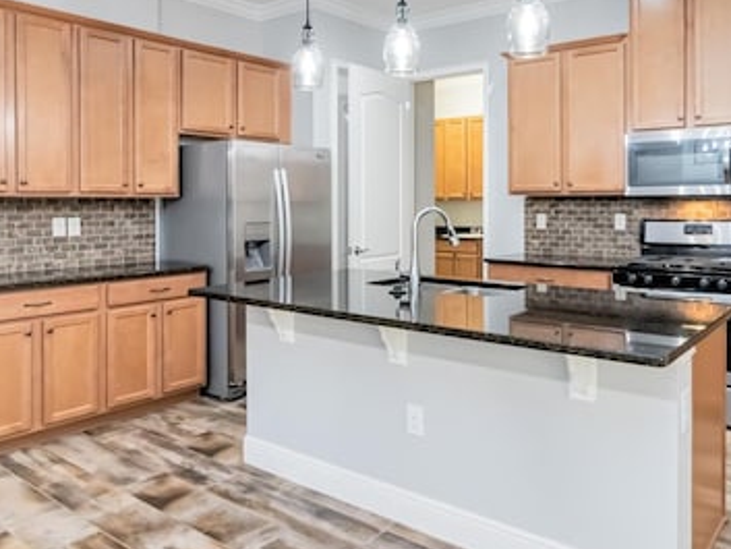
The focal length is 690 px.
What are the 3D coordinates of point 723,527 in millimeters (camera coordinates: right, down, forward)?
(1406, 985, 2669)

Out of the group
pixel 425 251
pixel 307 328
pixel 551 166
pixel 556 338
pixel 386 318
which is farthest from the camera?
pixel 425 251

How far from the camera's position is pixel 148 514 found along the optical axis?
2962 mm

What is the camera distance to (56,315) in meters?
3.86

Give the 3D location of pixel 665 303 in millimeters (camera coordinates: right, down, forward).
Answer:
(1165, 110, 2597)

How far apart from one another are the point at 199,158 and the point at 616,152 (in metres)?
2.75

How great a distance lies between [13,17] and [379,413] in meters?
2.93

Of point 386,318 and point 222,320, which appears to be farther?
point 222,320

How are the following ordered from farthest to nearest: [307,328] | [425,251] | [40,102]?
[425,251], [40,102], [307,328]

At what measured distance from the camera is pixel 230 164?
4.43m

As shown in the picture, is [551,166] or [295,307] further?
[551,166]

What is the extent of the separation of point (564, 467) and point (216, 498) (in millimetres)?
1550

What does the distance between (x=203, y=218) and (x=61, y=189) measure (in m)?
0.88

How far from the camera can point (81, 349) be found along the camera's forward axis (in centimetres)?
398

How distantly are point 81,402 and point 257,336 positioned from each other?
1.33 meters

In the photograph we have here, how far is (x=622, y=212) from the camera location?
4.65 meters

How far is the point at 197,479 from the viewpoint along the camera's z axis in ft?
10.9

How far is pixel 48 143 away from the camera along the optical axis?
4008 mm

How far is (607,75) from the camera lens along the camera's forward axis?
4.34 metres

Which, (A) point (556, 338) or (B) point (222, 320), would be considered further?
(B) point (222, 320)

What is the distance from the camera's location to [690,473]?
2.21m

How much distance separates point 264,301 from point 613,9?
3.42 meters

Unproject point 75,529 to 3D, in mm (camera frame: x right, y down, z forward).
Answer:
(-1128, 990, 2856)
